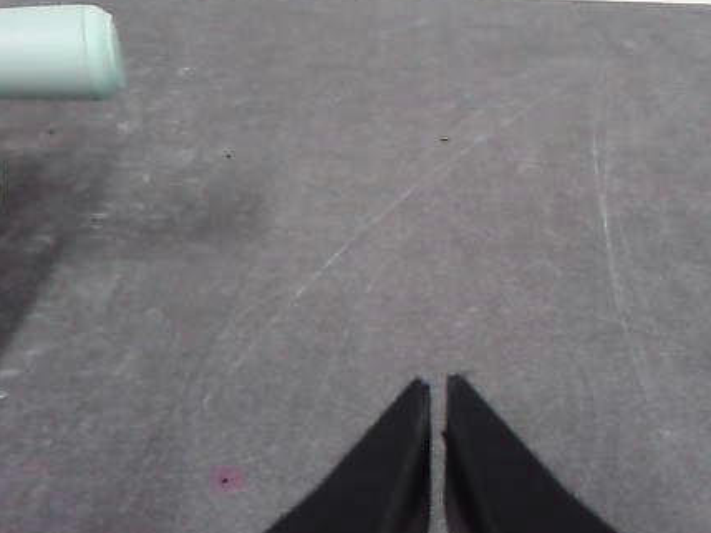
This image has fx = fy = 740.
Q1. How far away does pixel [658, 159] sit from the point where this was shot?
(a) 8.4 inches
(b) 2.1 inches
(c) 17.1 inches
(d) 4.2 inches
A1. c

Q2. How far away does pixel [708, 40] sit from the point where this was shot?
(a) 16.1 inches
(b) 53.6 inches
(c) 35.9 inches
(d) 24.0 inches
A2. d

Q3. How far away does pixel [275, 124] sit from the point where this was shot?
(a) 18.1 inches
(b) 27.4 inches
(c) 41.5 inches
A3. a

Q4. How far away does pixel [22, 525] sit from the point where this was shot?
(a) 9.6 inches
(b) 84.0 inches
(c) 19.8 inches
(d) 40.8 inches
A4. a

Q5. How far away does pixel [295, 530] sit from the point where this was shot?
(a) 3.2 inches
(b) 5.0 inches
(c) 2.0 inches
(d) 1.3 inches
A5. a

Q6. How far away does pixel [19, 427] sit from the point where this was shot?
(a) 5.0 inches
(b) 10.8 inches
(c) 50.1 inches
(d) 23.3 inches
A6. b

